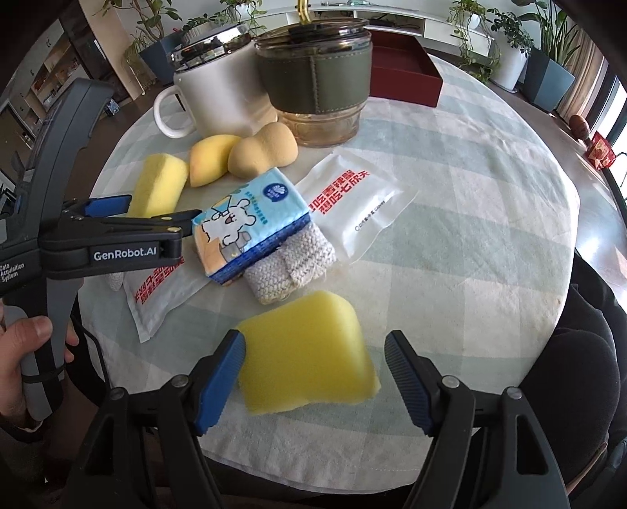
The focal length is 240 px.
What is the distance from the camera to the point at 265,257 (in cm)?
14.0

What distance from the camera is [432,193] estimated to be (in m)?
0.17

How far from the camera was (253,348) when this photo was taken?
0.12 metres

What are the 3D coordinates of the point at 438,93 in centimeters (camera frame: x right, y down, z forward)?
(14.0, -20.2, 18.8)

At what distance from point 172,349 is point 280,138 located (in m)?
0.17

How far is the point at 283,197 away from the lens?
0.468 ft

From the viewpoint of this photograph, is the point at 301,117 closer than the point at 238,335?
No

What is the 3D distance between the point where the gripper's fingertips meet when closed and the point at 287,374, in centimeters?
2.8

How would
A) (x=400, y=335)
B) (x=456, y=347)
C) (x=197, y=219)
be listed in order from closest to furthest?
(x=400, y=335) < (x=456, y=347) < (x=197, y=219)

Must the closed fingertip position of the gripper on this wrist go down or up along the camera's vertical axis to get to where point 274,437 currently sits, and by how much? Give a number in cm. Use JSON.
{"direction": "down", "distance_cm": 6.2}

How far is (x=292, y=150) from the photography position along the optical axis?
0.554ft

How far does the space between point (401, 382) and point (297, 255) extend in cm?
8.6

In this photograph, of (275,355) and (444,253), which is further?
(444,253)

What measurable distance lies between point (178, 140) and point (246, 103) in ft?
0.43

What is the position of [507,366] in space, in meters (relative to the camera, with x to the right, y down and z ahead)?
(0.130, 0.064, 0.114)

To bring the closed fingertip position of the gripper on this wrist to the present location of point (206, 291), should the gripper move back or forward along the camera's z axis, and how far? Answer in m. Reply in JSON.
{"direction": "forward", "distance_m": 0.026}

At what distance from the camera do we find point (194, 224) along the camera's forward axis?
0.14m

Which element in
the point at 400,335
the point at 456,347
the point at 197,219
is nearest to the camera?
the point at 400,335

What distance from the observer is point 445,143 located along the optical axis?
0.607 feet

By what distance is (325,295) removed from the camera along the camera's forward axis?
0.12 m

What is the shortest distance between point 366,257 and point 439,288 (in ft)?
0.17

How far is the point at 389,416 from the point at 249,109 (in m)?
0.25

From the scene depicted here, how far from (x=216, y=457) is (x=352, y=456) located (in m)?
0.09

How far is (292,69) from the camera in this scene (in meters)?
0.11

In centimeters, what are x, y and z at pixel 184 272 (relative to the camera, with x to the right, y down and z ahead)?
(-9.6, 0.1, 15.9)

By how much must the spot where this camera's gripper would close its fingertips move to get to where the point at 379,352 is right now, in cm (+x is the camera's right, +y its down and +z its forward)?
(3.7, 1.1, 0.2)

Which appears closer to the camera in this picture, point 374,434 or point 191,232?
point 374,434
